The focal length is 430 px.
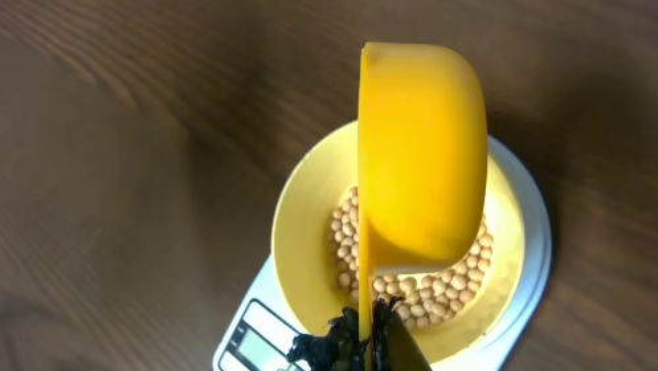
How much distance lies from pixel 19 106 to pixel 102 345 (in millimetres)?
270

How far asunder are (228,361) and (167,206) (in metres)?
0.137

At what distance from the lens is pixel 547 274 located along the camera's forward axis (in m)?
0.222

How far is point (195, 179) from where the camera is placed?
349mm

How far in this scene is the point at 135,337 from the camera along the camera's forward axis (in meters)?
0.334

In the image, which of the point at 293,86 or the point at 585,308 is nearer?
the point at 585,308

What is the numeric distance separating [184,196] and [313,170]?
16.4 centimetres

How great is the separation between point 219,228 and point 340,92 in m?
0.137

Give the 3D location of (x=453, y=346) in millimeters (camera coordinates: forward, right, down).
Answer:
(179, 53, 69)

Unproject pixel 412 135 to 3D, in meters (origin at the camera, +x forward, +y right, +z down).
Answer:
(0.096, 0.019, -0.011)

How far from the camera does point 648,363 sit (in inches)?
8.34

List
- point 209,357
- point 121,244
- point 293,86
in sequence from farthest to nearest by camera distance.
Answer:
point 121,244 → point 293,86 → point 209,357

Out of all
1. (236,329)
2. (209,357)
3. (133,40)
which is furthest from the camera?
(133,40)

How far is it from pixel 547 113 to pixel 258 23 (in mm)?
239

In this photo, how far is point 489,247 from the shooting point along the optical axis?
0.211 meters

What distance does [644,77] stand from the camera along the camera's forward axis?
0.809 ft

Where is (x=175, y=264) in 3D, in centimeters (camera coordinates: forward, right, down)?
(33.6, -11.8, 6.1)

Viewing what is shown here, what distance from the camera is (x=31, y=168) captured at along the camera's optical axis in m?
0.424

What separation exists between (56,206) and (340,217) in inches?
11.74

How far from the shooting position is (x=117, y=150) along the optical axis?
1.276ft

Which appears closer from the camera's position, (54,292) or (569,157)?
(569,157)

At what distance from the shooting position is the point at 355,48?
0.325 m

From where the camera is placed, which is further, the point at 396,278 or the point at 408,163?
the point at 396,278
